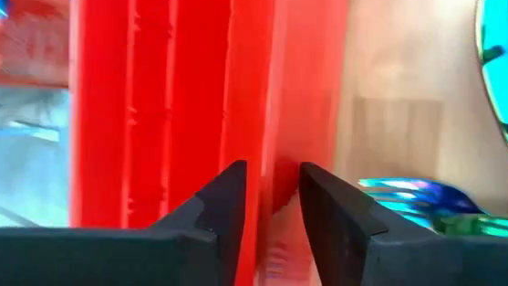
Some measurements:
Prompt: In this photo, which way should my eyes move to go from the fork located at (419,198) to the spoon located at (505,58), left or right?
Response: right

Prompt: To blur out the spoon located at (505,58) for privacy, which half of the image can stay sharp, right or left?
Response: left

